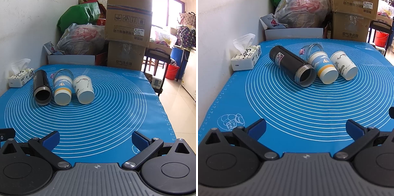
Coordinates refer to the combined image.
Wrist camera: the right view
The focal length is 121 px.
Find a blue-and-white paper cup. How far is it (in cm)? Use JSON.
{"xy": [323, 69], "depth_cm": 31.0}
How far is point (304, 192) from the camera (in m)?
0.04
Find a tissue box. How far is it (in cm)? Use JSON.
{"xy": [246, 60], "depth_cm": 37.4}
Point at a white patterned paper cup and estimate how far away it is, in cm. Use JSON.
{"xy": [344, 67], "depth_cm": 32.6}
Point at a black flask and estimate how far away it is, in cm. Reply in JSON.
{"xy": [292, 64], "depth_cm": 31.0}
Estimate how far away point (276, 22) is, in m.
0.57
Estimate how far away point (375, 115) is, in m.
0.25
